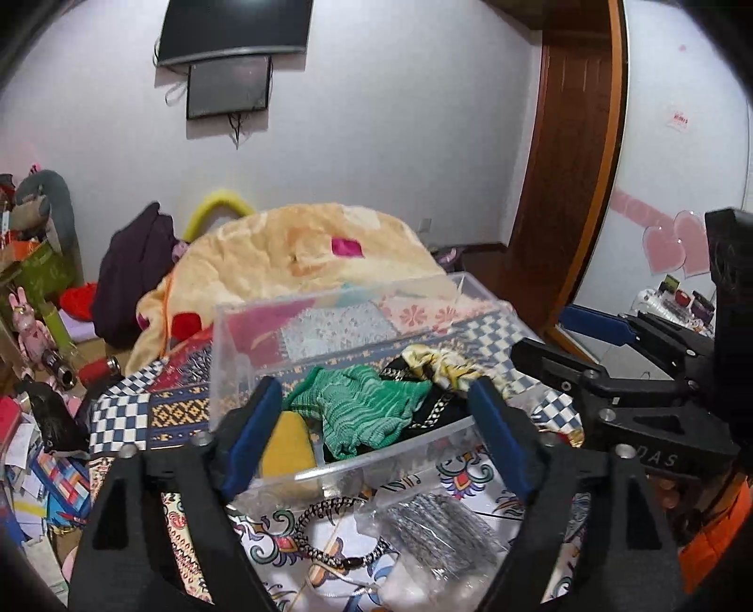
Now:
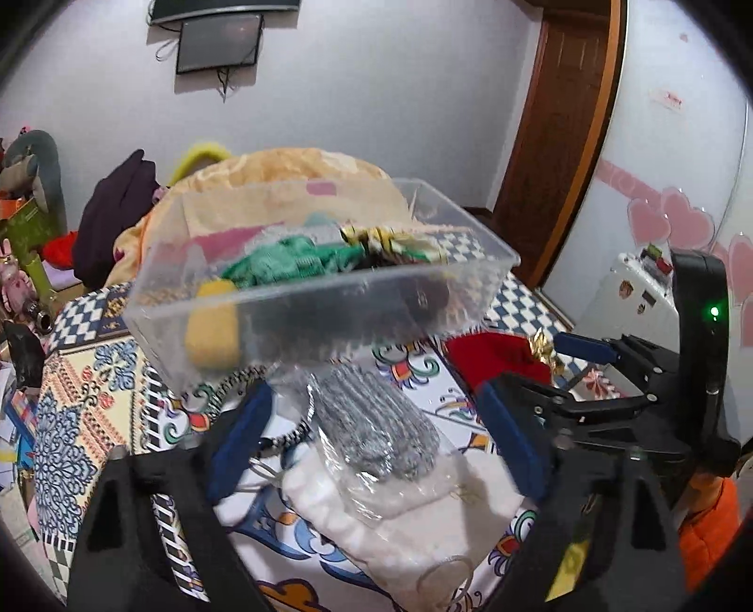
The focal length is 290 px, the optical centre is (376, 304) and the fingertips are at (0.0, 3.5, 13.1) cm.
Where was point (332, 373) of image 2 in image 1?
[414, 506]
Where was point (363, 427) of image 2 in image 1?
[447, 552]
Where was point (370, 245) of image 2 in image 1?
[437, 382]
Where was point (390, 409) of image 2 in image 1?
[464, 530]
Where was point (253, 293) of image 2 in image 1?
[345, 464]
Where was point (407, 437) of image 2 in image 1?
[478, 550]
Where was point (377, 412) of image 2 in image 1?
[456, 537]
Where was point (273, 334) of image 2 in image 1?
[355, 477]
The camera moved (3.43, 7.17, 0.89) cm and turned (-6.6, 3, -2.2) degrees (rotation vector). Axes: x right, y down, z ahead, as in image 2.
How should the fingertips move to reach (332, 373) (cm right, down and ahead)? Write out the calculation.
Same point in image 1: (414, 506)
Lens distortion: too large to triangulate
Depth by eye ~ 15.1 cm
Right of the camera ~ -2.4 cm
Down from the camera ~ 3.7 cm
From the fingertips = (right, down, depth) - fingertips = (-2.4, 3.7, 15.1) - (0.0, 3.5, 13.1) = (-2.4, 0.2, 2.0) cm
Between the fingers? no
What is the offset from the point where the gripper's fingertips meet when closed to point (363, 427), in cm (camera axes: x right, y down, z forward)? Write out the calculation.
Same point in image 1: (447, 552)
Lens distortion: too large to triangulate
Depth by eye ~ 12.6 cm
Right of the camera ~ -0.6 cm
Down from the camera ~ 5.7 cm
From the fingertips = (right, down, depth) - fingertips = (-0.6, 5.7, 12.6) - (0.0, 3.5, 13.1) = (-0.6, 2.2, -0.5) cm
Between the fingers? no
